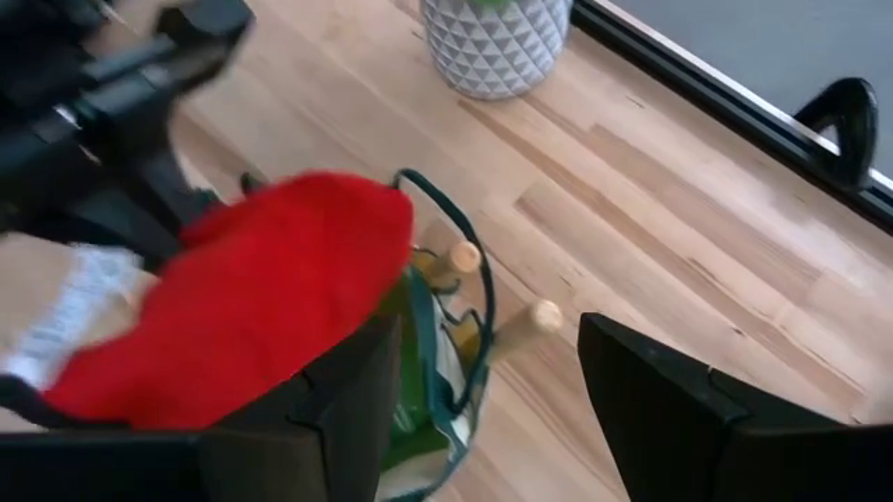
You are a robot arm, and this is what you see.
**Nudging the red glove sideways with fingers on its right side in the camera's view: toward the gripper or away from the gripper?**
away from the gripper

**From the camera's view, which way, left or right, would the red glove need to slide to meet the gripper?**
right

